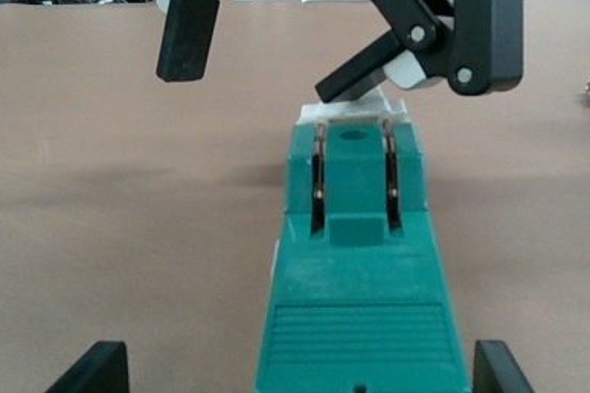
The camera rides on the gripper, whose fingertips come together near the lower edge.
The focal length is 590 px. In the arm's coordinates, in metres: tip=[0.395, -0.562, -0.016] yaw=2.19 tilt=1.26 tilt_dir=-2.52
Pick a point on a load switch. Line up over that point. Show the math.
Load switch: at (359, 313)
Where the gripper would land: (303, 374)
Error right in the picture ≈ 0.015 m
Error up in the picture ≈ -0.015 m (measured parallel to the ground, though from here the point appears above the landing spot)
Picture right, in the arm's axes = (cos(yaw), sin(yaw)) = (cos(2.19), sin(2.19)) = (-0.580, 0.814)
Picture up, in the arm's axes = (-sin(yaw), cos(yaw)) = (-0.814, -0.580)
Move = error right × picture right + error up × picture up = 0.015 × (-0.580, 0.814) + (-0.015) × (-0.814, -0.580) = (0.004, 0.021) m
New position = tip + move = (0.395, -0.562) + (0.004, 0.021) = (0.399, -0.541) m
Length of the move = √(0.004² + 0.021²) = 0.021 m
Lined up before moving (within 0.02 m)? 0.021 ≥ 0.02, so no
